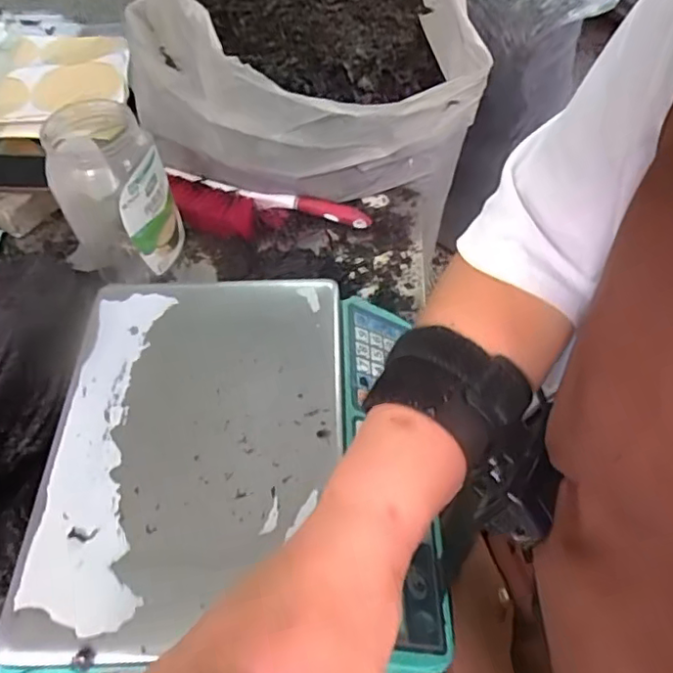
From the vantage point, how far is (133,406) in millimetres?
504

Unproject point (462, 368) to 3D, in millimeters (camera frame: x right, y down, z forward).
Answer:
(61, 15, 289)

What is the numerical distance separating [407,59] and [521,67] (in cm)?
24.9

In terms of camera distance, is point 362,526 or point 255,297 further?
point 255,297

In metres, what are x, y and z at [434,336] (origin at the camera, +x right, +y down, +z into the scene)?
(0.051, 0.000, 0.308)

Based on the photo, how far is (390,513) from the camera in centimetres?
24.5

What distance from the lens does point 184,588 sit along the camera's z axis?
0.408 m

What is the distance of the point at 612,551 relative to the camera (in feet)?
0.791

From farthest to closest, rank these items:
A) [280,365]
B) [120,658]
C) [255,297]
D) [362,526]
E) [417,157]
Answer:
[417,157]
[255,297]
[280,365]
[120,658]
[362,526]

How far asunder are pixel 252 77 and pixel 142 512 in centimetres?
53.4

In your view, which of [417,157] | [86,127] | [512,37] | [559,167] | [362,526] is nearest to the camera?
[362,526]

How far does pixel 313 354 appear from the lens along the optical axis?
53.1 cm

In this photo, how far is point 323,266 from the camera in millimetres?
856

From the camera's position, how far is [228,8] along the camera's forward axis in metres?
1.011

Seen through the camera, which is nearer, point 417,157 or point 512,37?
point 417,157

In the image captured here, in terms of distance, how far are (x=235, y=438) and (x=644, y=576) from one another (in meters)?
0.326

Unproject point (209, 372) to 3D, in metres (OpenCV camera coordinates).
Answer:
(-0.111, 0.031, 0.522)

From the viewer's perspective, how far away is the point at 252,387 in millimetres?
509

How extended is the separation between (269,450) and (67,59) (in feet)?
3.653

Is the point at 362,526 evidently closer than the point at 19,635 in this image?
Yes

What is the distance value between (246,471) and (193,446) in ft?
0.167

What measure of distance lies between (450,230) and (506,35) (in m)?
0.613

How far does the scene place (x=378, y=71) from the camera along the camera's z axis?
945 mm
